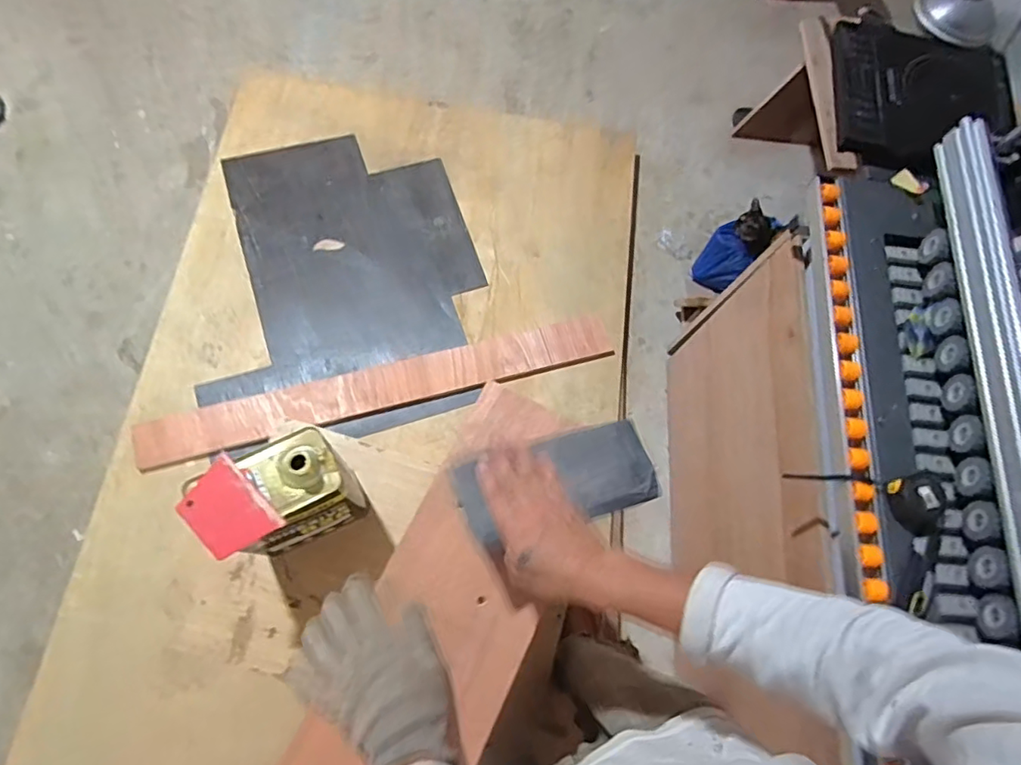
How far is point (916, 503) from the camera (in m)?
0.747
